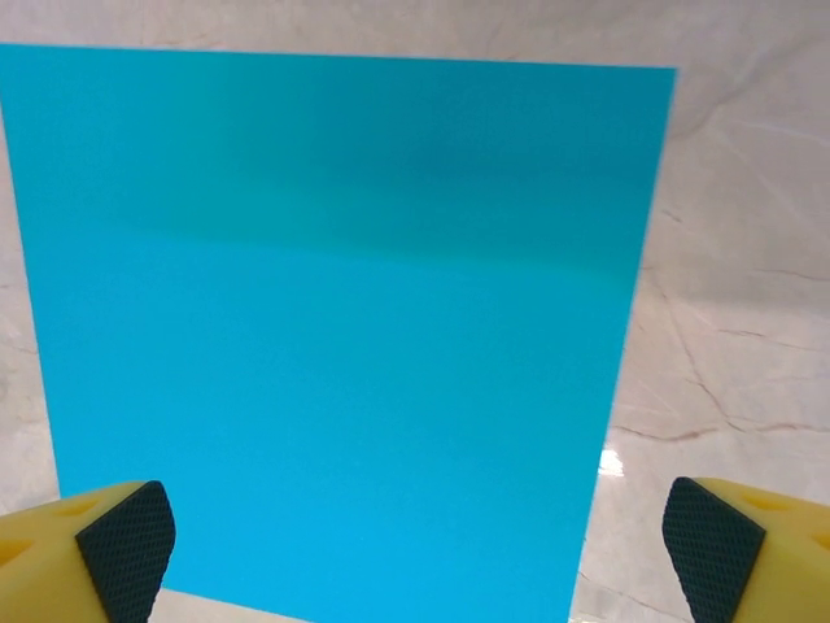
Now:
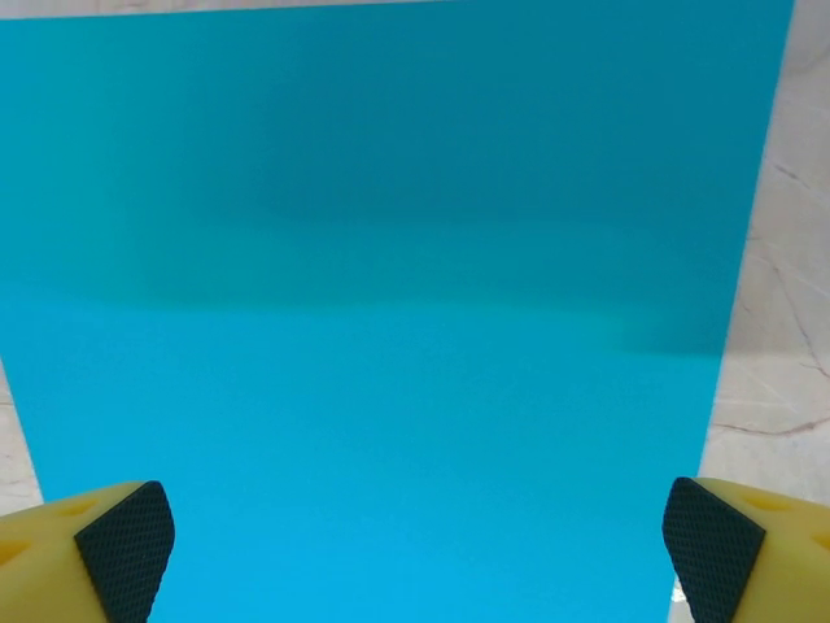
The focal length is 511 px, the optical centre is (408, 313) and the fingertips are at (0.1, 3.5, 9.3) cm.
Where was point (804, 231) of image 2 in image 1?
[687, 265]
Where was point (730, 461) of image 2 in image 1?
[627, 461]
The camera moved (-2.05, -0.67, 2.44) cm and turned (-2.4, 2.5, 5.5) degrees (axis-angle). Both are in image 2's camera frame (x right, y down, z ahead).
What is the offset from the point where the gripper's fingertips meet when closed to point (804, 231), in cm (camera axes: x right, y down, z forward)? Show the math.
Match in image 1: (687, 265)
Lens distortion: small
With the camera's turn undone = (687, 265) rotated by (2.4, -2.5, -5.5) degrees = (654, 220)
Shift in x = 654 - 804 = -150 px
Pixels from centre = 654 - 408 = 246 px
Depth = (focal length · move right - pixels from centre · move ahead) / shift = (511 · (-2.05) - 246 · 2.44) / (-150) = (-1047.55 - 600.24) / (-150) = -1647.79 / (-150) = 11.0 cm
Right of the camera = (x - centre x) · depth / focal length = (804 - 408) · 11.0 / 511 = 8.5 cm
Down from the camera = (y - centre y) · depth / focal length = (231 - 313) · 11.0 / 511 = -1.8 cm
From the fingertips = (right, down, depth) - fingertips = (8.5, -1.8, 11.0) - (0.1, 3.5, 9.3) = (8.4, -5.3, 1.7) cm
Would the fingertips close on that exact spot? no
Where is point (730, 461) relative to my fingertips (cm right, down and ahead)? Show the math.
Match in image 1: (627, 461)
Lens distortion: small
With the camera's turn undone = (627, 461) rotated by (2.4, -2.5, -5.5) degrees = (611, 416)
Shift in x = 611 - 730 = -119 px
Pixels from centre = 611 - 408 = 203 px
Depth = (focal length · move right - pixels from centre · move ahead) / shift = (511 · (-2.05) - 203 · 2.44) / (-119) = (-1047.55 - 495.32) / (-119) = -1542.87 / (-119) = 13.0 cm
Right of the camera = (x - centre x) · depth / focal length = (730 - 408) · 13.0 / 511 = 8.2 cm
Down from the camera = (y - centre y) · depth / focal length = (461 - 313) · 13.0 / 511 = 3.8 cm
From the fingertips = (right, down, depth) - fingertips = (8.2, 3.8, 13.0) - (0.1, 3.5, 9.3) = (8.1, 0.3, 3.7) cm
Would the fingertips close on that exact spot? no
